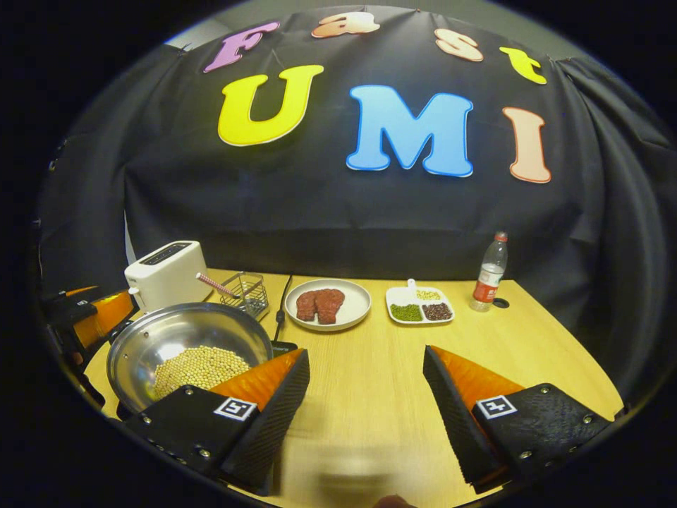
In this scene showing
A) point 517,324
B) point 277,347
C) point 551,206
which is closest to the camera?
point 277,347

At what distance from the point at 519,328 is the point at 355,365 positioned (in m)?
0.402

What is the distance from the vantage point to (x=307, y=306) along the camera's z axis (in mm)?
505

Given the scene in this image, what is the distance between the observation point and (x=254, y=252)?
2.268 ft

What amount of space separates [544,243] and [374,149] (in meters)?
0.655

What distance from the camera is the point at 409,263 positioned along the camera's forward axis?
2.077 feet

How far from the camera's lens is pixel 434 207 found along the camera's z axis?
0.564 m

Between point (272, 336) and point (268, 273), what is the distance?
12.56 inches

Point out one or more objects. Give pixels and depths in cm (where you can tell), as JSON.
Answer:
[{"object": "bottle", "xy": [489, 271], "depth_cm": 44.0}, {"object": "black cord", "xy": [281, 313]}, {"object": "cooktop", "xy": [284, 347], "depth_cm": 33.7}, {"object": "pot", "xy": [159, 338]}, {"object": "wooden table", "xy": [511, 353], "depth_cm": 32.1}]

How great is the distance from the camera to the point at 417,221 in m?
0.585

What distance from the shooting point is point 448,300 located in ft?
1.771

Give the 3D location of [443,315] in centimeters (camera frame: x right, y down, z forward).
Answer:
(23.6, 16.0, 45.9)

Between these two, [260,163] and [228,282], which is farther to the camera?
[260,163]

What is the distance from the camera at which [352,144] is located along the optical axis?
532 mm

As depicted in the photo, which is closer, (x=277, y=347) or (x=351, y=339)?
(x=277, y=347)

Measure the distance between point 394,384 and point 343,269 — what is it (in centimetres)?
41.6

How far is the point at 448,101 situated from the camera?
0.439 m

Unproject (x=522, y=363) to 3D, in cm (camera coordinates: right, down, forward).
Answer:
(35.5, 24.7, 28.4)
